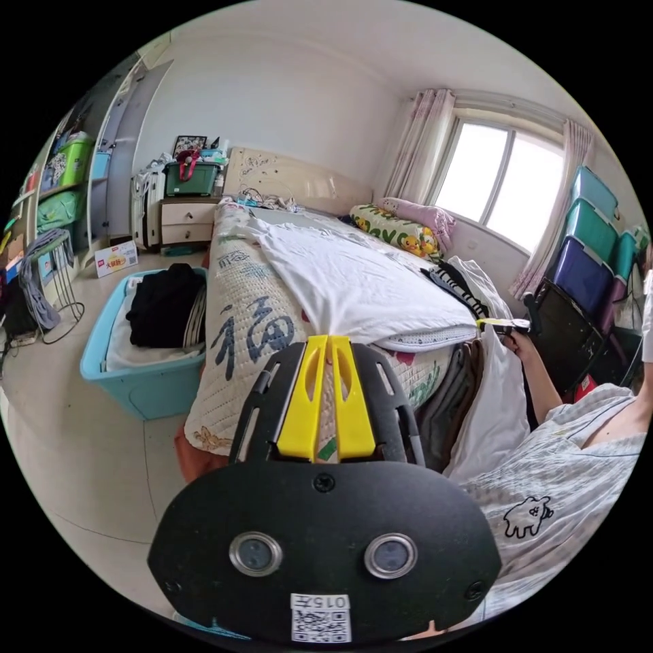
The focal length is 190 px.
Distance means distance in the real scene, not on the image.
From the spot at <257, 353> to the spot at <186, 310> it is 0.667 m.
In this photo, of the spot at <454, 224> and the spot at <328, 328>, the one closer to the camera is the spot at <328, 328>.
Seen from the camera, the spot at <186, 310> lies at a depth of 0.687 m.
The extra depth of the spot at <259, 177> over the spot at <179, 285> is 1.546 m.
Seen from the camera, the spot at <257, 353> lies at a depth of 0.279 m.
